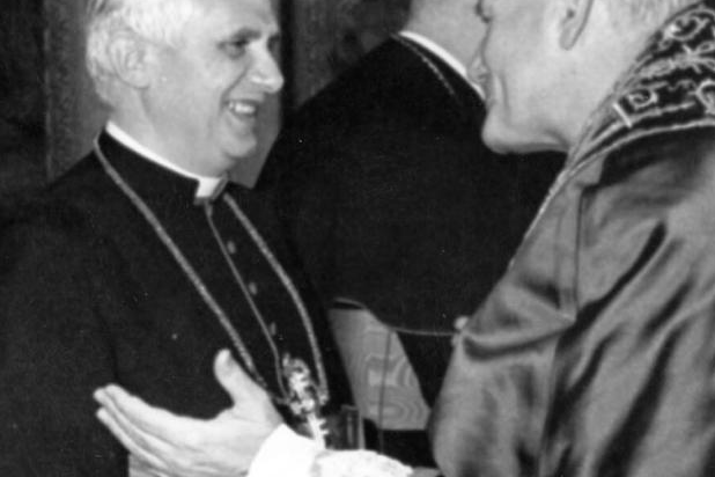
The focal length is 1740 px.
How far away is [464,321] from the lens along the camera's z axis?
3786mm

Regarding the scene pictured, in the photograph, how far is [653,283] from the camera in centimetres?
217

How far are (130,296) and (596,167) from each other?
829 mm

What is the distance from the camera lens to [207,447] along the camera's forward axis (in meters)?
2.34

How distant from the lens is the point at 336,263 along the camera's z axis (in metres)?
3.90

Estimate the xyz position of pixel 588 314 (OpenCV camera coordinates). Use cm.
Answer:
(29, 9, 218)

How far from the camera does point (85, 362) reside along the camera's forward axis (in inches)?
102

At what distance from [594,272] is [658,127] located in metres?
0.22

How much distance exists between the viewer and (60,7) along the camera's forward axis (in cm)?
381

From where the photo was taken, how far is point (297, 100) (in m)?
4.86

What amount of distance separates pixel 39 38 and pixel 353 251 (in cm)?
83

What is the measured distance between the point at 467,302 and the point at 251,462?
161 centimetres

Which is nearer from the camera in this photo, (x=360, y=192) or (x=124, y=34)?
(x=124, y=34)

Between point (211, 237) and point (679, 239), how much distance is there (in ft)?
3.21

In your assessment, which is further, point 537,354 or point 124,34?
point 124,34

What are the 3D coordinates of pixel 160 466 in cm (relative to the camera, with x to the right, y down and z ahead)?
(-27, 32, 242)

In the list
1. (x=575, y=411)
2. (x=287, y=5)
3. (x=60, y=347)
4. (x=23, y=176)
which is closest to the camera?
(x=575, y=411)

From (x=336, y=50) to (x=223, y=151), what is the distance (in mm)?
2125

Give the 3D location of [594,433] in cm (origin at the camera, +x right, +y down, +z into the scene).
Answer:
(29, 24, 217)

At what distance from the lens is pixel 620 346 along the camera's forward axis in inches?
85.3

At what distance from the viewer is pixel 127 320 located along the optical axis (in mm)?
2696

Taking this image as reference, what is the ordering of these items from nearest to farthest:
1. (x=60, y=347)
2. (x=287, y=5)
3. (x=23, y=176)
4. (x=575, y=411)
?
(x=575, y=411) → (x=60, y=347) → (x=23, y=176) → (x=287, y=5)
